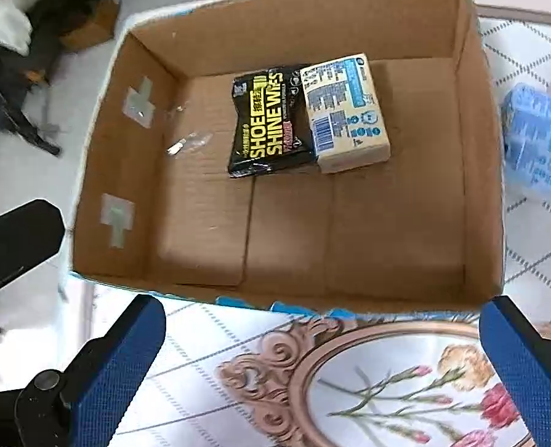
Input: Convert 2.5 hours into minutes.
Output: 150 minutes
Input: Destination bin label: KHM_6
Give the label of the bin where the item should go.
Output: KHM_6
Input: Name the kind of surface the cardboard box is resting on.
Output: A white, floral-patterned tabletop or cloth
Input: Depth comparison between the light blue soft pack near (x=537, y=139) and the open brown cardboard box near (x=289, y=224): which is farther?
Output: open brown cardboard box
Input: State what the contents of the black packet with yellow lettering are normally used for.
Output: Cleaning and shining shoes
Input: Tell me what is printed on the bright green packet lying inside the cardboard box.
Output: The packet with large lettering in the box is black, not green, and it reads "Shoe Shine Wipes".
